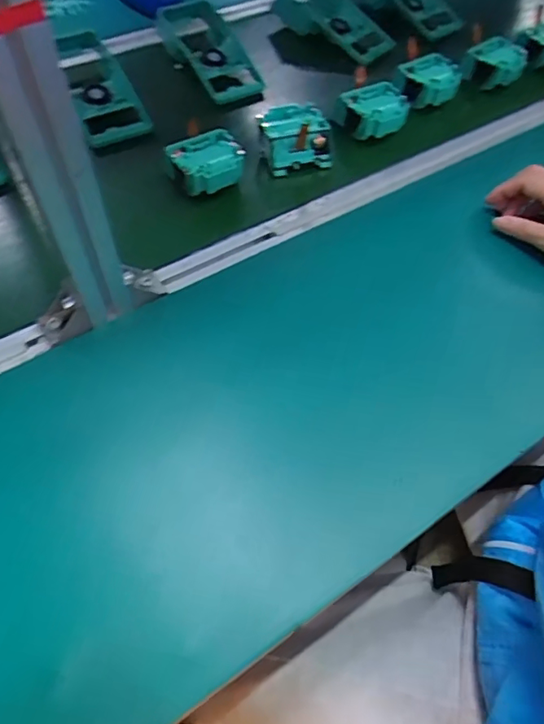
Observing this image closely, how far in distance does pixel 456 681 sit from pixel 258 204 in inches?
21.56

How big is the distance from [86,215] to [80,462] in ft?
0.888

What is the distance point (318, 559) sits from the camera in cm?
71.3

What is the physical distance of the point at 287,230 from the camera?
0.558 metres

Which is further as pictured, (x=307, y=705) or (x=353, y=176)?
(x=353, y=176)

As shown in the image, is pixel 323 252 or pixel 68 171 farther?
pixel 323 252

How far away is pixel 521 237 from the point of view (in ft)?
1.765

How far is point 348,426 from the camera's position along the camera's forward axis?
70.6 centimetres

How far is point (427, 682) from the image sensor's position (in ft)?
1.705

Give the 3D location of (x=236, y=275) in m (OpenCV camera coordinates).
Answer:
(-0.038, -0.092, 0.550)

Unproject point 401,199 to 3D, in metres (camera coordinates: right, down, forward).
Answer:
(0.147, -0.184, 0.585)

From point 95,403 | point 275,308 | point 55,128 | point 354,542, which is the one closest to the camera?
point 55,128

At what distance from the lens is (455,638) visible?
55.0 centimetres

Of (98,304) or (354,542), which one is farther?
(354,542)

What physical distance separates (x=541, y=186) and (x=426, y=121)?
0.199 meters

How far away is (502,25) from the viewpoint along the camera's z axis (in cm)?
92.6

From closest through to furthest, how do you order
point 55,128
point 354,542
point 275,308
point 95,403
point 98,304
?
point 55,128
point 98,304
point 95,403
point 275,308
point 354,542

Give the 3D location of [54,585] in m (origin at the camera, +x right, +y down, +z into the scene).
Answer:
(-0.222, 0.228, 0.526)

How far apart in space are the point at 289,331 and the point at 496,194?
27.2cm

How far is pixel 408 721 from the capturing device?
0.496m

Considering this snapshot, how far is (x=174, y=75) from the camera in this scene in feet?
2.307

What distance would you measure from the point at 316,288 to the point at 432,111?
0.960 ft

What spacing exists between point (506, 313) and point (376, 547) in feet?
1.213
